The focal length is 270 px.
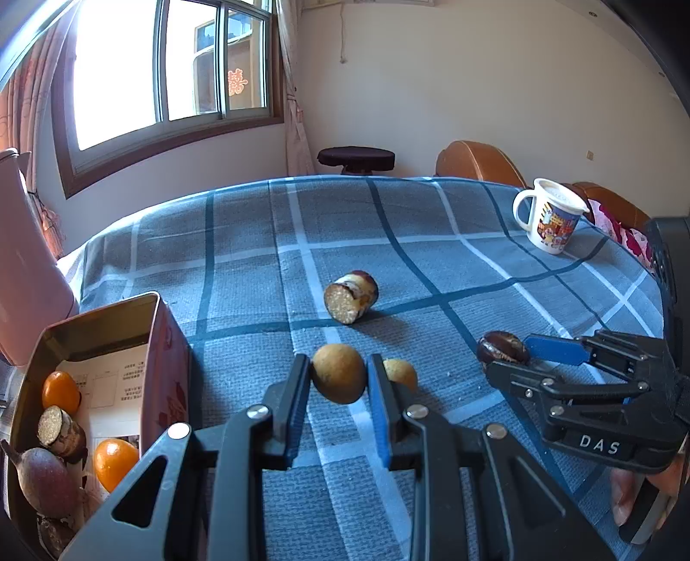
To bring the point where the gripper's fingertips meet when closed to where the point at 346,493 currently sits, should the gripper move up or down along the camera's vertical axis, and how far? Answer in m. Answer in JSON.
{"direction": "down", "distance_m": 0.067}

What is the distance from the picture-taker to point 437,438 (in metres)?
0.064

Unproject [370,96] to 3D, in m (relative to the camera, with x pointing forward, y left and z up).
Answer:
(1.801, -0.288, 1.723)

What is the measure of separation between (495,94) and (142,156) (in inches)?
101.29

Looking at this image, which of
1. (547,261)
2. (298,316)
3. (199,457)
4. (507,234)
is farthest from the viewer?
(507,234)

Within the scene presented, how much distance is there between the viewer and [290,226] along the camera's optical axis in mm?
289

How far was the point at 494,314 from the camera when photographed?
8.26 inches

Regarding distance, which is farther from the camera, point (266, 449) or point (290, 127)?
point (290, 127)

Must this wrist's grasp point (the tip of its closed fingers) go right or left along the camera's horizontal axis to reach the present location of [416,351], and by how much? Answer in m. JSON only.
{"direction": "right", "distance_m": 0.057}

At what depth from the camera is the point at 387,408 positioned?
3.13 inches

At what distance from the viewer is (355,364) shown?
112 mm

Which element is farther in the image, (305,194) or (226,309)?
(305,194)

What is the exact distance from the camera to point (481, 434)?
6.4 cm

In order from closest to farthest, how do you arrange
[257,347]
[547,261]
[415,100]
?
[257,347] → [547,261] → [415,100]

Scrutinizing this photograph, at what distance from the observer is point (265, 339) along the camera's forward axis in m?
0.190

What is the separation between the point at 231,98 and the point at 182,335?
6.343 ft

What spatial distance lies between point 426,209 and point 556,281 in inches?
8.08

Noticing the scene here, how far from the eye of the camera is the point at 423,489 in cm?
4.8

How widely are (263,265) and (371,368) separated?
184 millimetres

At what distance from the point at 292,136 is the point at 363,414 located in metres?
2.312

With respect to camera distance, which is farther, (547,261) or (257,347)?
(547,261)

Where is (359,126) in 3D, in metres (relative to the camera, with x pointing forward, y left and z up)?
(1.996, -0.196, 1.502)

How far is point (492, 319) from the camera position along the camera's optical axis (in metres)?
0.205

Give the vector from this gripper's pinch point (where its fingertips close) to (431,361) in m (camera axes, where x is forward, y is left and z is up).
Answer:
(0.044, -0.066, -0.012)

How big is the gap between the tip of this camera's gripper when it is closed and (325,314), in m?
0.085

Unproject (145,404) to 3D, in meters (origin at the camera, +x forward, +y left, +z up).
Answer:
(0.092, 0.091, -0.052)

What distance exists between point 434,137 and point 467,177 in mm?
1086
